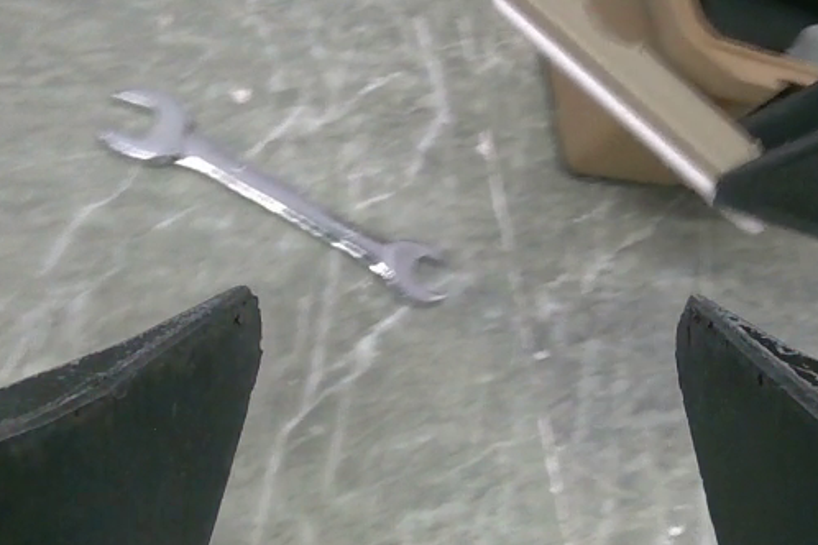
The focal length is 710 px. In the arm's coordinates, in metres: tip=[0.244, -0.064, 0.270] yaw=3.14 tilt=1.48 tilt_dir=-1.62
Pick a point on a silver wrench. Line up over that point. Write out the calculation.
Silver wrench: at (171, 146)
Going straight down, the gripper lands at: (233, 515)
Gap right in the image ≈ -0.076 m
Gap up in the image ≈ 0.191 m
Image right, in the arm's axes = (cos(yaw), sin(yaw)) = (cos(3.14), sin(3.14)) = (-1.000, 0.002)
Image up, in the arm's axes = (-sin(yaw), cos(yaw)) = (-0.002, -1.000)
Move = gap right * image right + gap up * image up = -0.076 * (-1.000, 0.002) + 0.191 * (-0.002, -1.000) = (0.076, -0.191) m
Target = tip + move = (0.244, -0.064) + (0.076, -0.191) = (0.320, -0.255) m
Distance to move = sqrt(0.076^2 + (-0.191)^2) = 0.206 m
Already lined up (within 0.02 m)? 0.206 >= 0.02, so no
